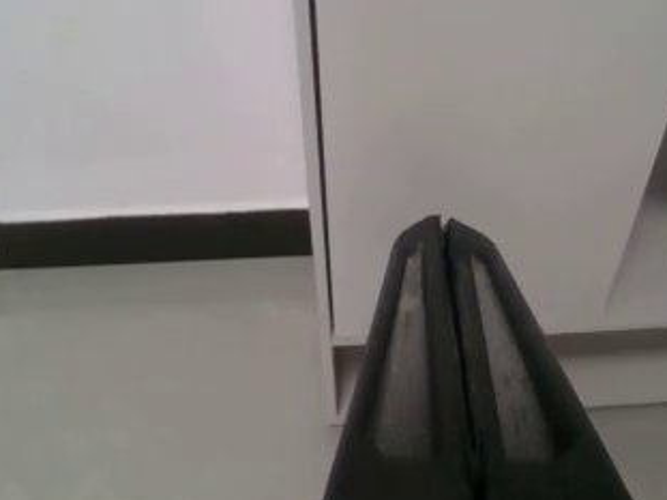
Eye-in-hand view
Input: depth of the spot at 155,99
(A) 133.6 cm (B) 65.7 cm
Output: (B) 65.7 cm
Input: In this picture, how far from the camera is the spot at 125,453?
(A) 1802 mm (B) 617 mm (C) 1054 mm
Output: (B) 617 mm
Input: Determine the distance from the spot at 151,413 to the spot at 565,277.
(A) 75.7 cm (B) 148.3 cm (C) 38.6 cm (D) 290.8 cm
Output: (C) 38.6 cm
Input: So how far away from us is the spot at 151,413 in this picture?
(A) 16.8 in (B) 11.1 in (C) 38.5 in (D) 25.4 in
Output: (D) 25.4 in
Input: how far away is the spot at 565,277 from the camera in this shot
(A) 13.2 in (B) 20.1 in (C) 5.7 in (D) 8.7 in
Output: (B) 20.1 in
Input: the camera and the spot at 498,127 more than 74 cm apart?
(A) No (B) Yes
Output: (A) No
